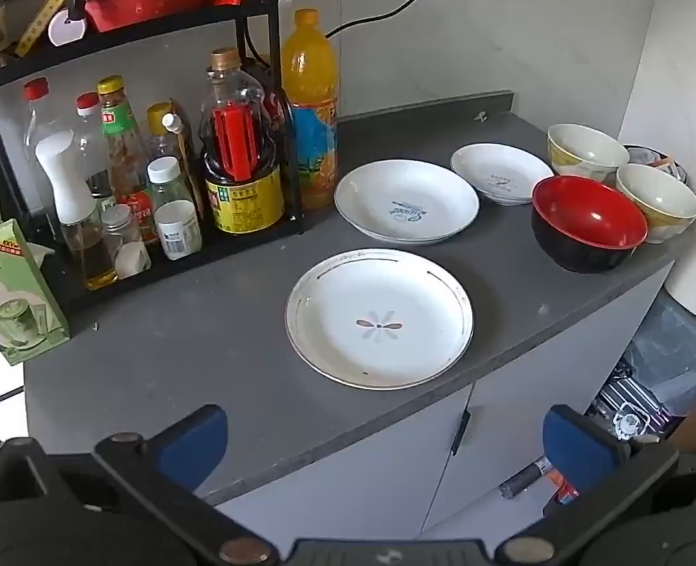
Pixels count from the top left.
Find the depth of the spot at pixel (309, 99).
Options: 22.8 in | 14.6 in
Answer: 22.8 in
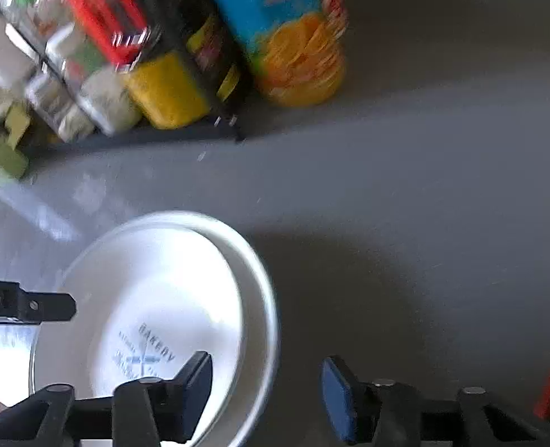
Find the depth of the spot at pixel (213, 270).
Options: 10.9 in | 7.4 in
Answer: 10.9 in
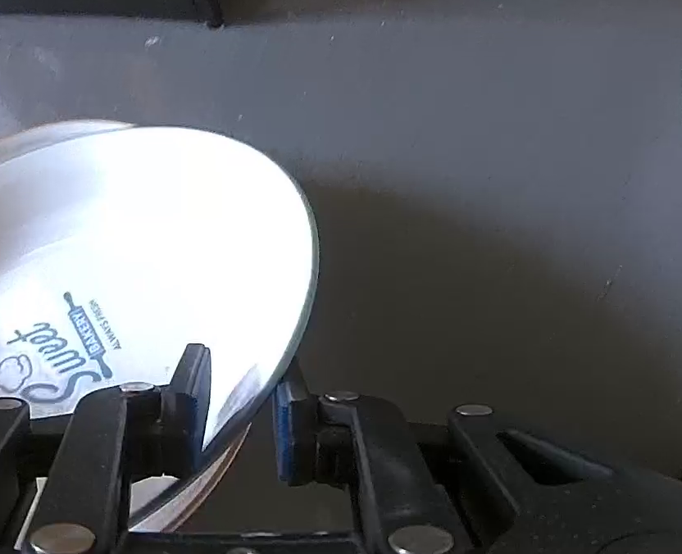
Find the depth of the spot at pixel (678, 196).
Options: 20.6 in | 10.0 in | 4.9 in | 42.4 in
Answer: 10.0 in
